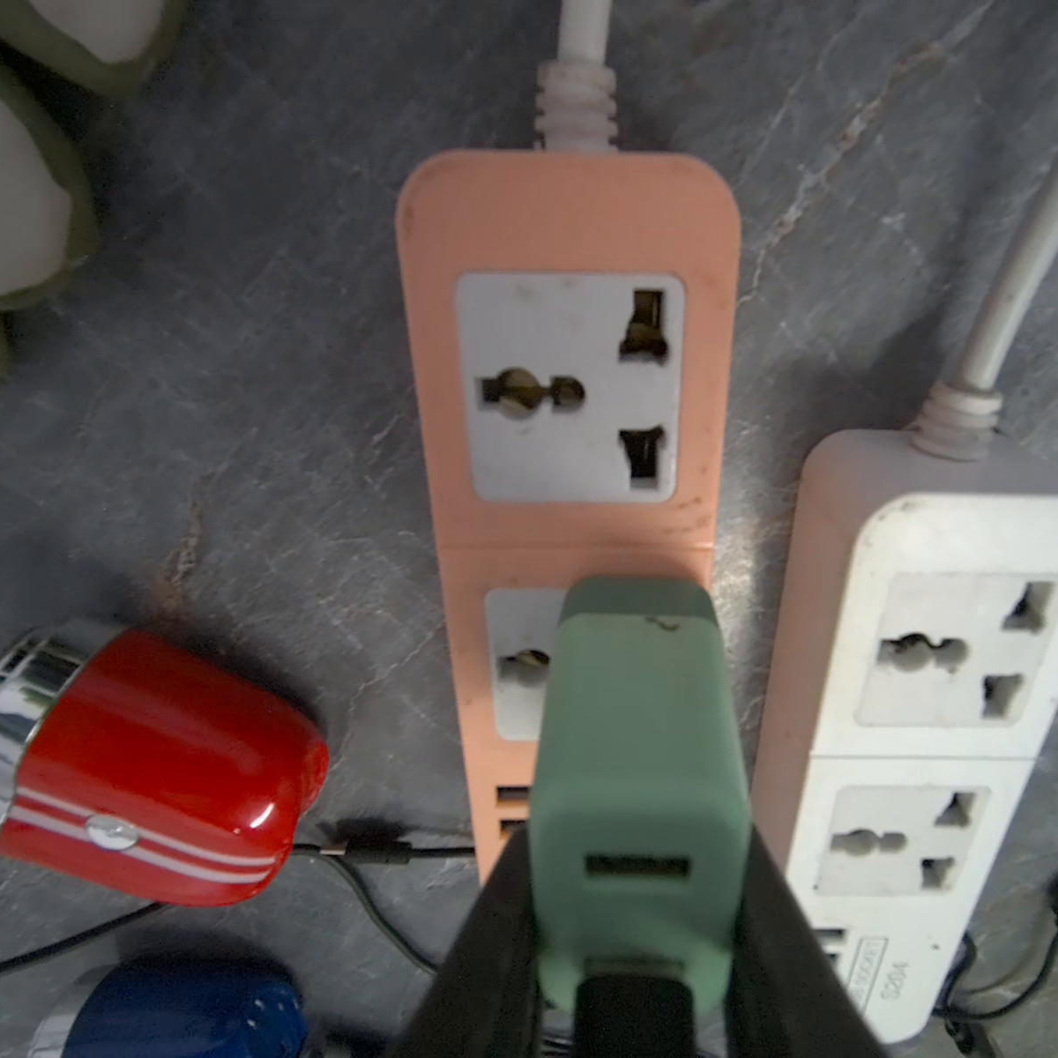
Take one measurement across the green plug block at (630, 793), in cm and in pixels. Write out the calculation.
True size ≈ 2.5 cm
Edge pixels: (532, 791), (747, 797)
Apparent size = √((747 − 532)² + (797 − 791)²) = 215 px
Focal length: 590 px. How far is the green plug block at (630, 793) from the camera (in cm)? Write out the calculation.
Distance from the camera = focal length × true size ÷ apparent size = 590 × 2.5 ÷ 215 = 6.9 cm
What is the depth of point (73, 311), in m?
0.11
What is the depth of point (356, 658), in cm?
14.8
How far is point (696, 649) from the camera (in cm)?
8.7
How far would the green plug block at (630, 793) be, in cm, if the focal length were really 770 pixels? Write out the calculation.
Distance from the camera = focal length × true size ÷ apparent size = 770 × 2.5 ÷ 215 = 9.0 cm
